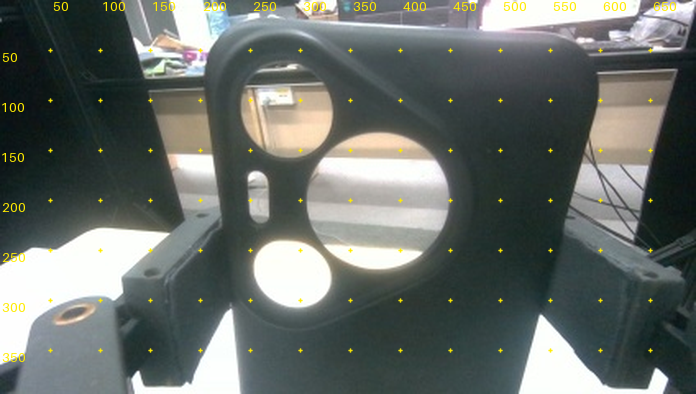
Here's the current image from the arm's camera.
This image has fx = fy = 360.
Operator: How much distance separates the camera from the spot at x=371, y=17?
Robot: Measured from the camera, the spot at x=371, y=17 is 170cm away.
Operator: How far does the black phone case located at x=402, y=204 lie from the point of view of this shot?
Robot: Relative to the camera, the black phone case located at x=402, y=204 sits at a depth of 197cm.
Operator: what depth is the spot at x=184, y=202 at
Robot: In camera coordinates, the spot at x=184, y=202 has a depth of 214cm.
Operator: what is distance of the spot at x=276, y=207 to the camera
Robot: The range from the camera to the spot at x=276, y=207 is 8cm.
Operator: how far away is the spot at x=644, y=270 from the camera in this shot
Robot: In camera coordinates, the spot at x=644, y=270 has a depth of 7cm.
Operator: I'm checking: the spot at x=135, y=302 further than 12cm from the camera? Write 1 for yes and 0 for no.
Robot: 0
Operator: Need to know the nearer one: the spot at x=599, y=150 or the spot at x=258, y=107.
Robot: Of the spot at x=599, y=150 and the spot at x=258, y=107, the one in front from the camera's view is the spot at x=599, y=150.
